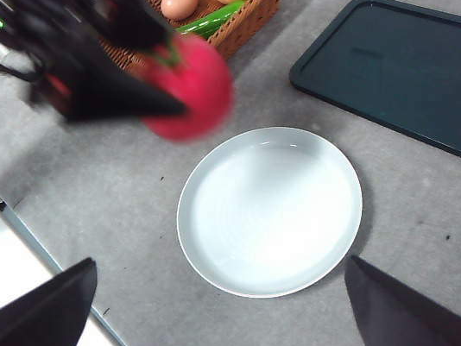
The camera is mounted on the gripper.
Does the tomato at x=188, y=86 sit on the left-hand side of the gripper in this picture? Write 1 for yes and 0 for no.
1
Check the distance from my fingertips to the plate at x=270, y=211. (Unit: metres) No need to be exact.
0.28
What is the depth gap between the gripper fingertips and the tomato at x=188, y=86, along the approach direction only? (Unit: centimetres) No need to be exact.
16
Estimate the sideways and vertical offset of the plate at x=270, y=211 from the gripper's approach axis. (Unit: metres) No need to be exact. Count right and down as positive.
[0.05, 0.11]
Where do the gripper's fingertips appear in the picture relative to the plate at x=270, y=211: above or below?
below
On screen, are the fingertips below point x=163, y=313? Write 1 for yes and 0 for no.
0
